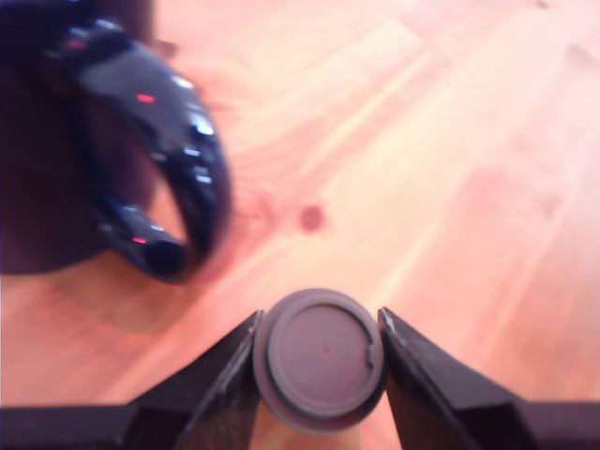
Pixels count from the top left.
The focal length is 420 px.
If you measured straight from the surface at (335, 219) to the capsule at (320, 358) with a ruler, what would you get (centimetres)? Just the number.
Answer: 8.1
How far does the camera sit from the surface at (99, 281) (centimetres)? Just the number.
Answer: 14.2
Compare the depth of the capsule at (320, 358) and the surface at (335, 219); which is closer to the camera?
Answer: capsule at (320, 358)
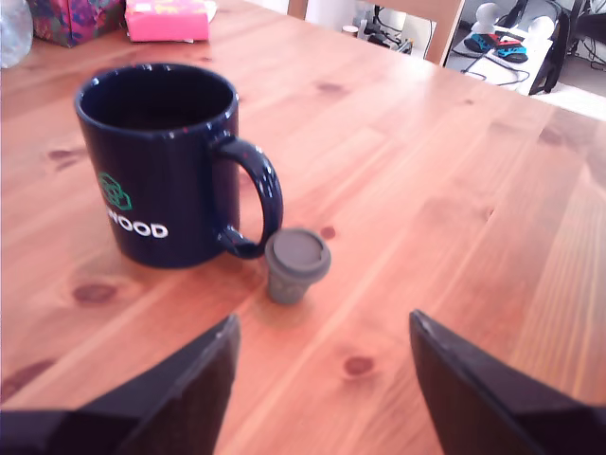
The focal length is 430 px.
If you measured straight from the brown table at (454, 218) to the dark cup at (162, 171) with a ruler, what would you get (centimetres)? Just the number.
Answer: 21.6
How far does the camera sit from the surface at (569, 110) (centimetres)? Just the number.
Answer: 48.0
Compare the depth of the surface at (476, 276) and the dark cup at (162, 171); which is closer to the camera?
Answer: dark cup at (162, 171)
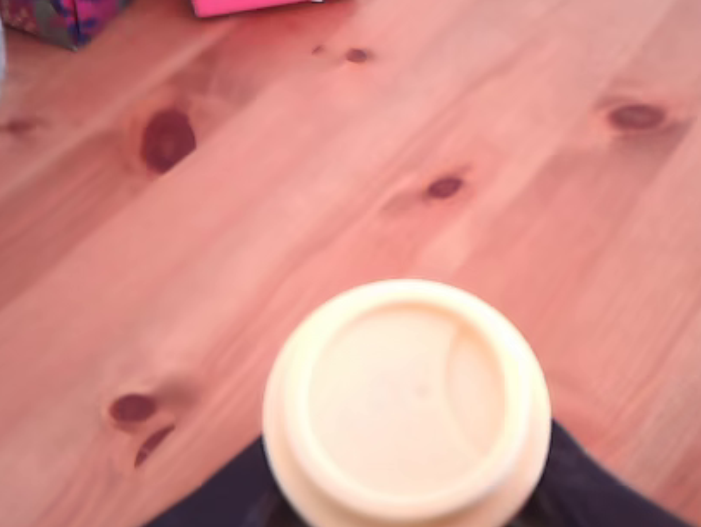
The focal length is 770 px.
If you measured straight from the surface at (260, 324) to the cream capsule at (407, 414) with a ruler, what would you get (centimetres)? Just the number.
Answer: 22.1
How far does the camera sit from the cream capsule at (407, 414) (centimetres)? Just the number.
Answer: 10.1
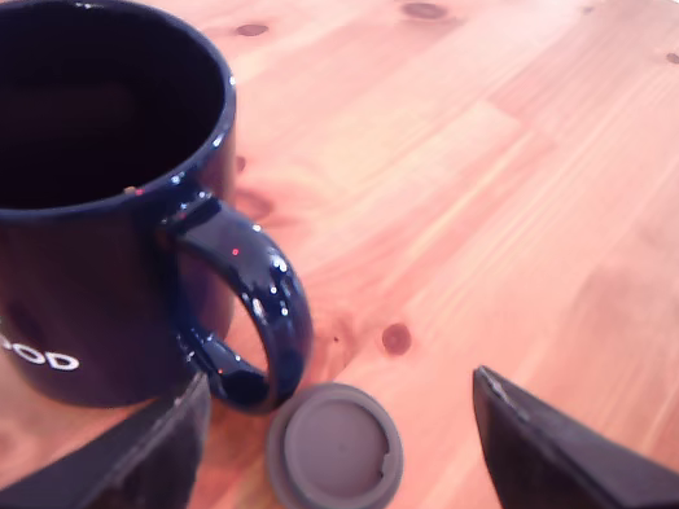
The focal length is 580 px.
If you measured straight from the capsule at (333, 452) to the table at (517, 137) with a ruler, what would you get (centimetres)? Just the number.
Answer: 20.8
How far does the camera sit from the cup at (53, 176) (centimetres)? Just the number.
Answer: 19.6
